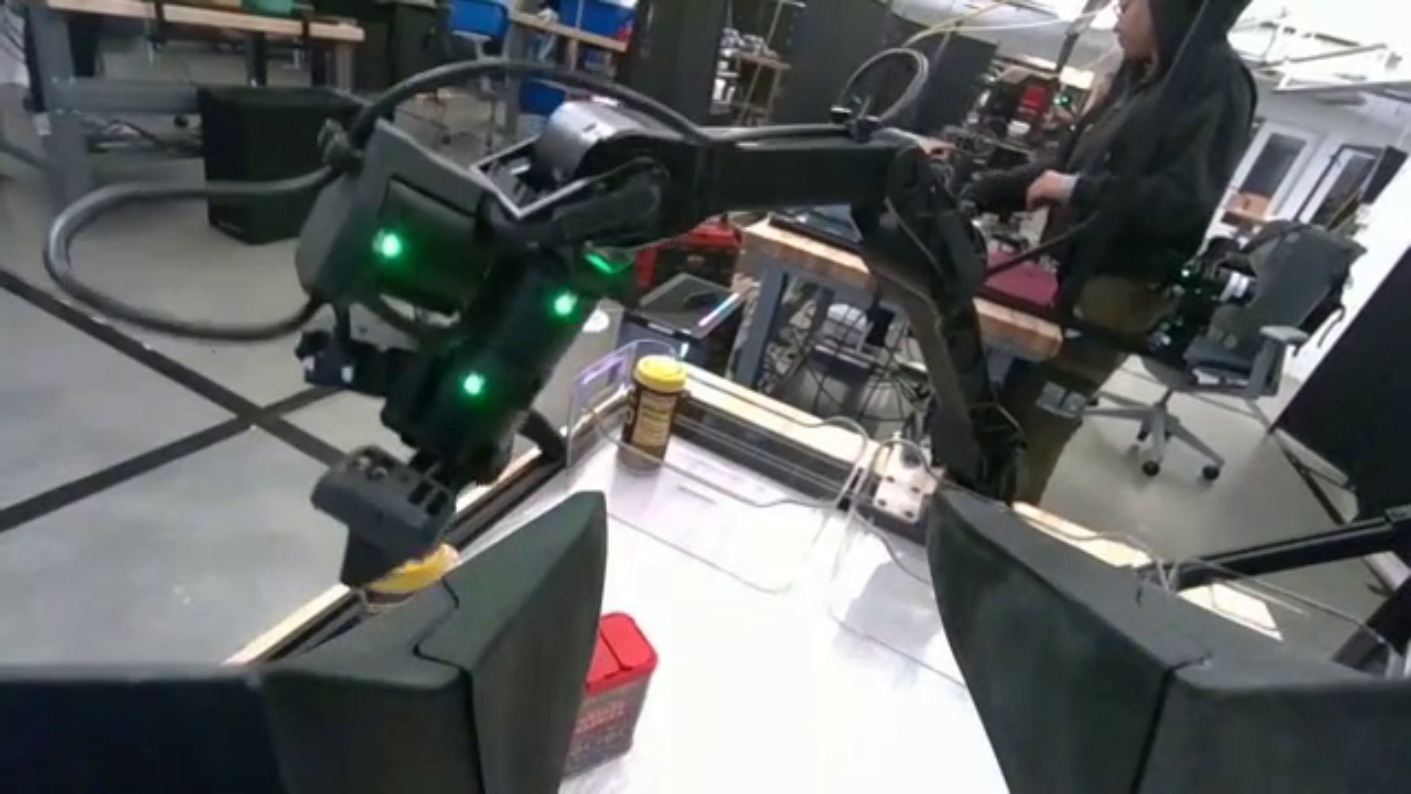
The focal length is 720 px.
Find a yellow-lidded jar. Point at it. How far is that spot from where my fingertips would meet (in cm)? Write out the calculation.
Where the fingertips would meet: pixel (776, 527), depth ≈ 11.0 cm
Yellow-lidded jar: pixel (658, 373), depth ≈ 67.3 cm
Ahead = object depth - fingertip depth = 67.3 - 11.0 = 56.3 cm
Right of the fingertips ≈ -5.9 cm
Down from the fingertips ≈ -4.6 cm
Total distance = √(ahead² + right² + down²) = √(56.3² + (-5.9)² + (-4.6)²) = 56.8 cm
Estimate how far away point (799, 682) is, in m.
0.53
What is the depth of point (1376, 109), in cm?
349.3
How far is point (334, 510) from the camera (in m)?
0.31
